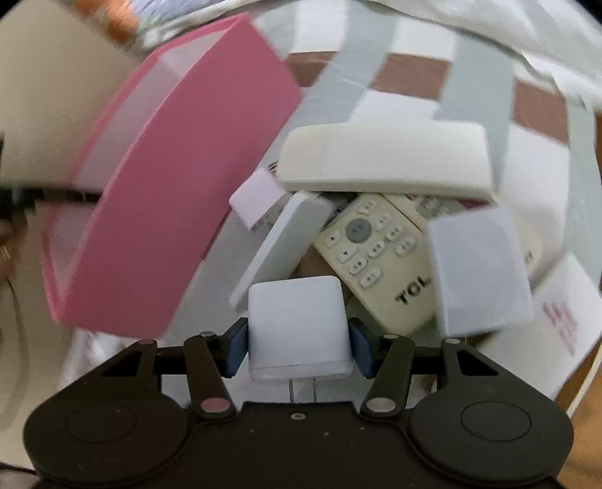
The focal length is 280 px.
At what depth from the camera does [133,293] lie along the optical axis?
0.617 ft

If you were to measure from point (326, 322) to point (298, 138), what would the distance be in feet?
0.42

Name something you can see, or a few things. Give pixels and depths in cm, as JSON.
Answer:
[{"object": "cream remote", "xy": [380, 256], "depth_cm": 15.3}, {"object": "rounded cube-shaped charger", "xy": [297, 323], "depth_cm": 12.5}]

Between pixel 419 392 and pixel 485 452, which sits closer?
pixel 485 452

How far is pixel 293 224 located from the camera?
166 millimetres

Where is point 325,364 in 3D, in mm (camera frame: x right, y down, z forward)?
(12, 44, 116)

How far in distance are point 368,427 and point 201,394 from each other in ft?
0.13

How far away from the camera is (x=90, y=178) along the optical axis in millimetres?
278

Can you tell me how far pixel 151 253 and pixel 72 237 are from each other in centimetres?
19.7

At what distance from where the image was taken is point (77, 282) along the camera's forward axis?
146 millimetres

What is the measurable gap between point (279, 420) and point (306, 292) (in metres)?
0.08

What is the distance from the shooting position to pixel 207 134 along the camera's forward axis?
0.612 feet

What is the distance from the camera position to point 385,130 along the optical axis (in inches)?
6.19

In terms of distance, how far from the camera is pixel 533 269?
125 mm

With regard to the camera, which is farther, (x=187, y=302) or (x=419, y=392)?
(x=187, y=302)

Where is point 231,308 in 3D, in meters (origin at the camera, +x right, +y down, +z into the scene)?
(-0.049, 0.035, 0.206)

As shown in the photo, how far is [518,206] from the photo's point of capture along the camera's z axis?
0.457 feet
